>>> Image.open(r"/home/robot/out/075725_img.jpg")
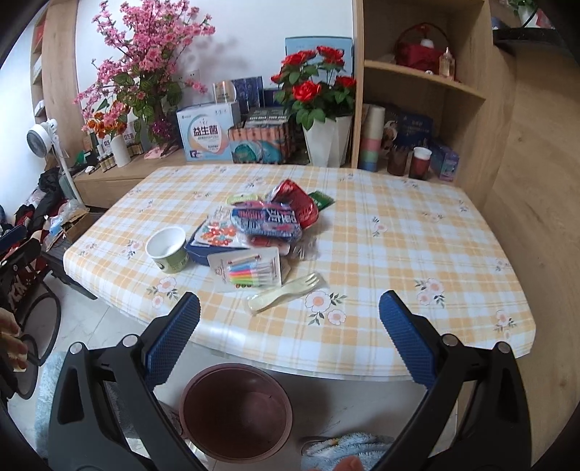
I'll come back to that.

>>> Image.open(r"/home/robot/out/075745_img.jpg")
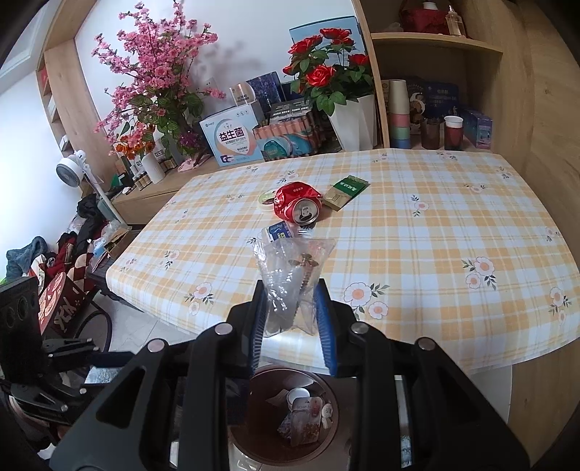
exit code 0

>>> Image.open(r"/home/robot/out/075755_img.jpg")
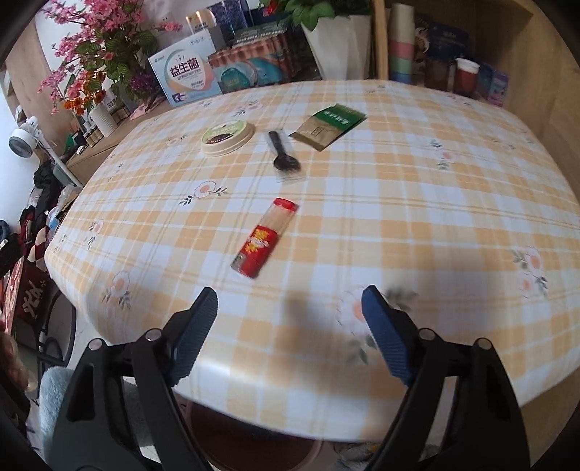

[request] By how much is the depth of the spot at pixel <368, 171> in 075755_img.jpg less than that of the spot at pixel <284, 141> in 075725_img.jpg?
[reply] 0.497 metres.
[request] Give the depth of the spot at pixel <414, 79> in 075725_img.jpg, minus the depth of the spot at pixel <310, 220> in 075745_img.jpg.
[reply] 0.242 metres.
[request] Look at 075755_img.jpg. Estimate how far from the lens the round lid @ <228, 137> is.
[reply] 0.301 metres.
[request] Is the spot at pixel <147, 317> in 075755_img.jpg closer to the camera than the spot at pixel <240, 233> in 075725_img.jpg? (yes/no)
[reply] Yes.
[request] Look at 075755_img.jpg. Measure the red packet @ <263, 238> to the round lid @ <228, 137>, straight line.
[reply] 0.191 metres.
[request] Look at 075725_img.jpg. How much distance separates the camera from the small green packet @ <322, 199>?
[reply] 0.528 metres.
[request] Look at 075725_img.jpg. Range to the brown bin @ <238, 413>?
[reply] 0.518 metres.
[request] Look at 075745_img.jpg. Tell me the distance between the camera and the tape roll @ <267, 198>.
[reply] 0.521 metres.
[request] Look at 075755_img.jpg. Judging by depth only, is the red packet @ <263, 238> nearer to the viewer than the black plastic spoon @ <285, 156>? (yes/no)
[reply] Yes.
